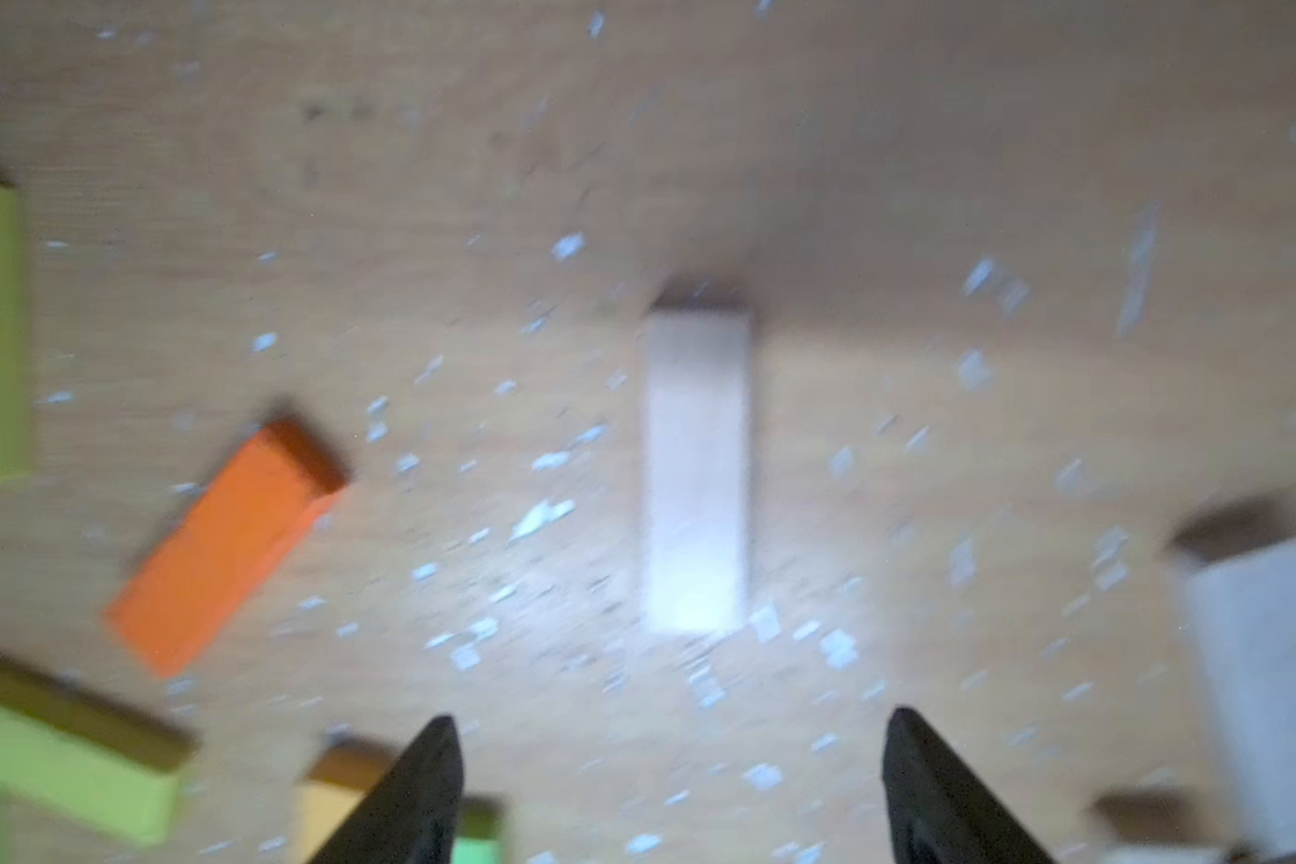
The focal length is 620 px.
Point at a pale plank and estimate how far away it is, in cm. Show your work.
Position in the image: (698, 458)
Edge pixels: (693, 636), (701, 281)
Size in the image = √((701 − 693)² + (636 − 281)²) = 355 px
True size ≈ 10.0 cm
Depth = focal length × true size / size in the image = 620 × 10.0 / 355 = 17.5 cm
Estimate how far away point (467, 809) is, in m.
0.217
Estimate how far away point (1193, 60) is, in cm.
16.0
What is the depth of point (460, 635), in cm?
20.8
